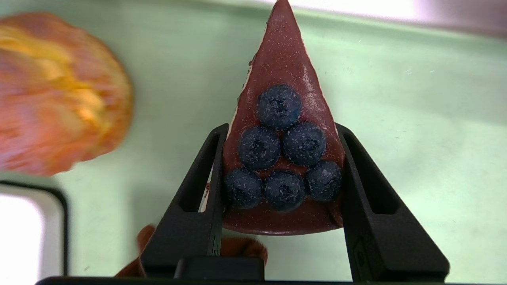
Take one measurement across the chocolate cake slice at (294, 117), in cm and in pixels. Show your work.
Physical span ~ 4.3 cm
Opposite edges: (233, 117), (332, 117)
Span in pixels = 332 - 233 = 99 px
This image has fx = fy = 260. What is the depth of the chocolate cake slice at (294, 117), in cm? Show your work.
Depth = focal length * physical span / span in pixels = 260 * 4.3 / 99 = 11.3 cm
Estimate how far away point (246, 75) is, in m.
0.158
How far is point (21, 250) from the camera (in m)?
0.155
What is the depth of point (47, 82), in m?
0.109
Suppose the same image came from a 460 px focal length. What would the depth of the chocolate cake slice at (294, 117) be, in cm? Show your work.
Depth = focal length * physical span / span in pixels = 460 * 4.3 / 99 = 20.0 cm
